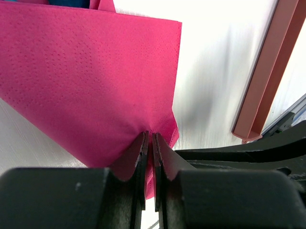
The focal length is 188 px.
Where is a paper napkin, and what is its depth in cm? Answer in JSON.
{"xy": [91, 81], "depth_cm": 10.1}
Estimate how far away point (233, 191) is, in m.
0.03
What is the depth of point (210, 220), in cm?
2.9
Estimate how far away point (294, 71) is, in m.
0.34
